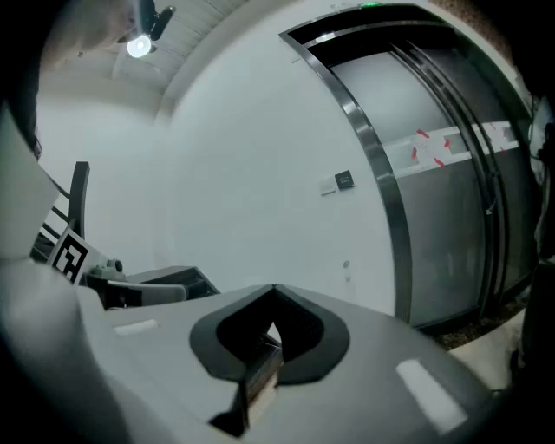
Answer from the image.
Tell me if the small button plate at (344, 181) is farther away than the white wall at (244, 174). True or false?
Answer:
False.
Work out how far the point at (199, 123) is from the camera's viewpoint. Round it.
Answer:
~1.31 m.
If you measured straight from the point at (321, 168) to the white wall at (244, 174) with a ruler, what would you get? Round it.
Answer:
~0.60 m.
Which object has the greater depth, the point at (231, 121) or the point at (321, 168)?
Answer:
The point at (231, 121).
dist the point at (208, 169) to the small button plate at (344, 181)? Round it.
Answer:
~1.25 m.
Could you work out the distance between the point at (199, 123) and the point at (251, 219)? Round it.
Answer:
~1.52 m.
